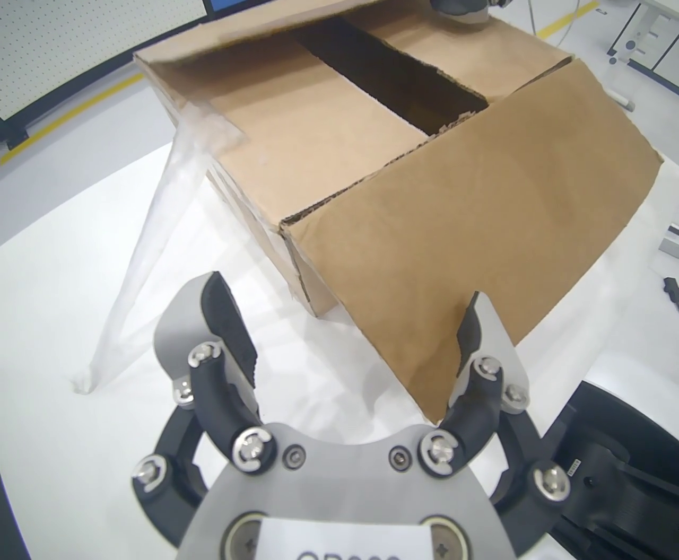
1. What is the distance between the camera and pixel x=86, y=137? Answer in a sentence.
From the look of it, pixel x=86, y=137 is 126.6 centimetres from the camera.
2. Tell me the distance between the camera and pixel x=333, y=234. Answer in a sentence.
From the lens, pixel x=333, y=234 is about 12.7 centimetres away.
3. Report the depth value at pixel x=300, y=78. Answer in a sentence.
The range from the camera to pixel x=300, y=78 is 18.3 centimetres.
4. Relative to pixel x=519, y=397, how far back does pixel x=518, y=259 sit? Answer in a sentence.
The depth gap between pixel x=519, y=397 and the farther pixel x=518, y=259 is 7.1 centimetres.
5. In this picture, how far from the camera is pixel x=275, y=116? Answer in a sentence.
The distance between the camera and pixel x=275, y=116 comes out to 16.4 centimetres.
